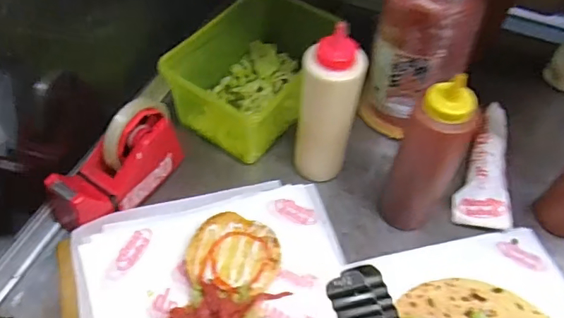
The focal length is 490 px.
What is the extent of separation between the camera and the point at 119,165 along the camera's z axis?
1.761 feet

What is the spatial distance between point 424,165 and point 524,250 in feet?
0.572

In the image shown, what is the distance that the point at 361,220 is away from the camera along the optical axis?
58.9 centimetres

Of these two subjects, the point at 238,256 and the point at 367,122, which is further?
the point at 367,122

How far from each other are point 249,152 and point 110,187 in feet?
0.567

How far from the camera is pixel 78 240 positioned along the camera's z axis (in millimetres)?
519

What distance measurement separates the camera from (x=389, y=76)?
0.600m

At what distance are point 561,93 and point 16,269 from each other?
29.21 inches

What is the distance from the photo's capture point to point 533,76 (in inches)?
28.53

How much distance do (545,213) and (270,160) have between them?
0.327 metres

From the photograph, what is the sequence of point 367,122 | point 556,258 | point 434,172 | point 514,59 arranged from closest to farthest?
point 434,172
point 556,258
point 367,122
point 514,59

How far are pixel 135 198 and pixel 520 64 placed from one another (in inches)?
22.23

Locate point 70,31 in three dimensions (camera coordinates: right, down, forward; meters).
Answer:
(-0.327, -0.196, 0.742)

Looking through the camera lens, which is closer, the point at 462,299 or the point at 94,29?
the point at 462,299

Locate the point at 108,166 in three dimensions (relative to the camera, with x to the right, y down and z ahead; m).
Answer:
(-0.195, 0.008, 0.539)

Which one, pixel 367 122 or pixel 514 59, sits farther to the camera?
pixel 514 59

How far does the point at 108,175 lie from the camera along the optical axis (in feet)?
1.758

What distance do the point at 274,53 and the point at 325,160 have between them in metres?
0.220

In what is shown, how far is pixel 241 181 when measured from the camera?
624mm

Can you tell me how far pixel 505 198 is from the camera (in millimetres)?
571

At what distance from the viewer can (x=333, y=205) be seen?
0.597 metres

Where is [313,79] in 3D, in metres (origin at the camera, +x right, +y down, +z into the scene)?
(0.030, -0.078, 0.490)

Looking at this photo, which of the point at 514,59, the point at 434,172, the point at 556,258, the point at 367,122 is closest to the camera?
the point at 434,172
